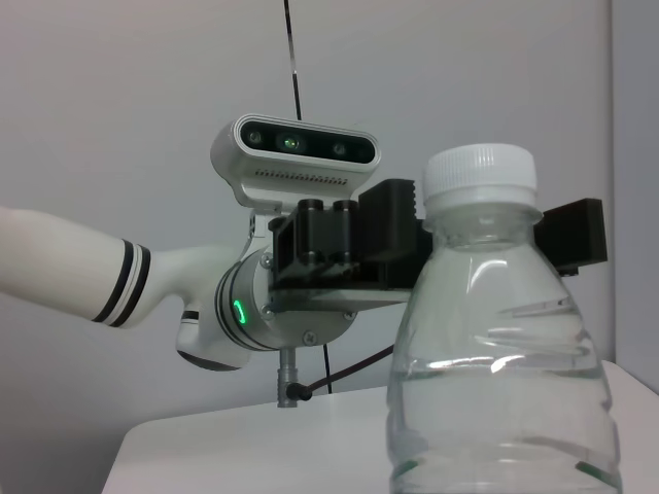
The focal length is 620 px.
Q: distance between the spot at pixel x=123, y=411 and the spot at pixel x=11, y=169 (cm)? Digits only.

30

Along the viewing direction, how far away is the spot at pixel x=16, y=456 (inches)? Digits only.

29

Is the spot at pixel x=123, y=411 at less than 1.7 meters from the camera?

Yes

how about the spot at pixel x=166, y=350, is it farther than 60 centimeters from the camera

Yes

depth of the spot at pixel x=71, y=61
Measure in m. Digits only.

0.66

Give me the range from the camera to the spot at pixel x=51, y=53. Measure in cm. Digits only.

65

